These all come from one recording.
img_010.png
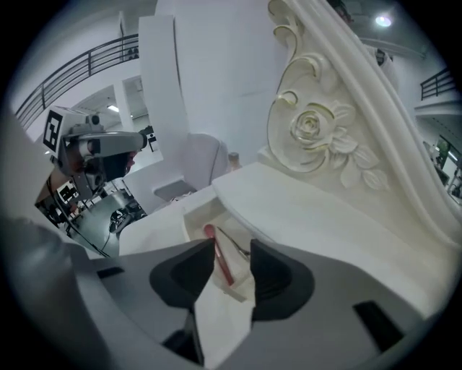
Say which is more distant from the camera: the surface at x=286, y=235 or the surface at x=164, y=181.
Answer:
the surface at x=164, y=181
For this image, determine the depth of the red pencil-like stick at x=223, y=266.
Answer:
14.9 centimeters
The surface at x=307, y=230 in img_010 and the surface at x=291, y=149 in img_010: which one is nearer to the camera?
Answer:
the surface at x=307, y=230 in img_010
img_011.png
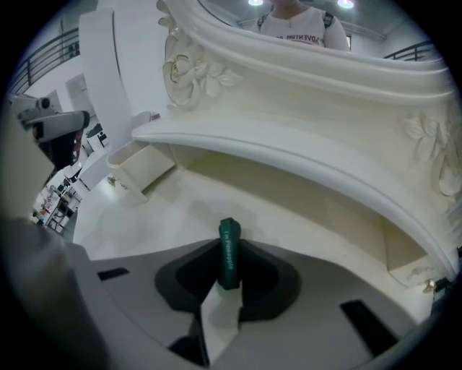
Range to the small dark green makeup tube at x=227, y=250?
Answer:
9.7 centimeters
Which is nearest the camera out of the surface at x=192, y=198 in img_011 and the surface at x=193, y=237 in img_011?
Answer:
the surface at x=193, y=237 in img_011
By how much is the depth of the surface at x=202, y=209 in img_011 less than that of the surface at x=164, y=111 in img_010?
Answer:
43.2 centimeters
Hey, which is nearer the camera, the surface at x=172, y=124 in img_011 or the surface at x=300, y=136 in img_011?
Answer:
the surface at x=300, y=136 in img_011
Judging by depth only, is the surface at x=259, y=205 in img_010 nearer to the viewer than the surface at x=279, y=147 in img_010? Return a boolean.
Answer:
true
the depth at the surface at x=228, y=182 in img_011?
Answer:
17.4 centimeters
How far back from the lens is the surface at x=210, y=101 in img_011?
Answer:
18.0 centimeters
